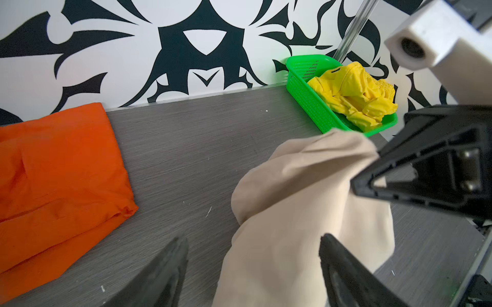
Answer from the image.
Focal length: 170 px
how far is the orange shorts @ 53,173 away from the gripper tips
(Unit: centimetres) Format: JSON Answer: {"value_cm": 43.7}
